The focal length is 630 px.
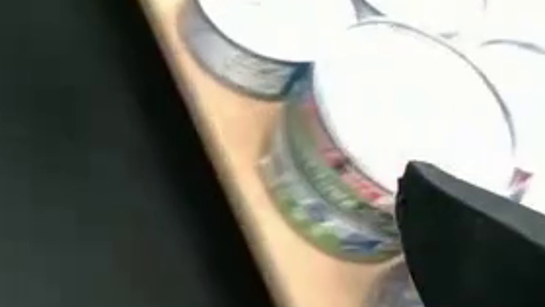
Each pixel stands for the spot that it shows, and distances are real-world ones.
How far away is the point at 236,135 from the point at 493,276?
0.217 metres

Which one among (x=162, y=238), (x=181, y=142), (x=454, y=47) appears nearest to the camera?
(x=454, y=47)

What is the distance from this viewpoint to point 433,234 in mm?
103

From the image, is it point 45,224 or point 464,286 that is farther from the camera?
point 45,224

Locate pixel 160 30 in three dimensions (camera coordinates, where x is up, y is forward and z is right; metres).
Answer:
(0.064, 0.321, -0.058)

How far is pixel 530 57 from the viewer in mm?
353

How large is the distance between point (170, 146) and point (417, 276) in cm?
24.2

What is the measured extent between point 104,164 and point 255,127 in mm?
80

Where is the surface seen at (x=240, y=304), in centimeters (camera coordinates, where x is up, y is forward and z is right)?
(-7.0, 31.1, -1.7)

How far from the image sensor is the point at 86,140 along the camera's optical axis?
319 mm

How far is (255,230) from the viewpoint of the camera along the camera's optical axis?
11.21 inches

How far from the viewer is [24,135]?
0.307 m

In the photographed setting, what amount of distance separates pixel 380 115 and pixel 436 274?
0.152 m

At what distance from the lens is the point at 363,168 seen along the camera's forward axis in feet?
0.783

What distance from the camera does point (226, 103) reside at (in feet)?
1.009

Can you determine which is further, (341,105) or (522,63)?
(522,63)

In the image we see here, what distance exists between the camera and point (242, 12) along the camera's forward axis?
0.980ft

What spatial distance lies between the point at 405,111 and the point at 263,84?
0.243 feet

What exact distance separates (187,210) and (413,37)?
0.135m

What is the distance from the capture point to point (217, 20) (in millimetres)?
290

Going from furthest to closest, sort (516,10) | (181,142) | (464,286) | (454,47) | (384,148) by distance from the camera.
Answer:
(516,10) → (181,142) → (454,47) → (384,148) → (464,286)

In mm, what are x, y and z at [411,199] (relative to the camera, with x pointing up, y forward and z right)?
(-7, 108, 21)

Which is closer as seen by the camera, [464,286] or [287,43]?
[464,286]
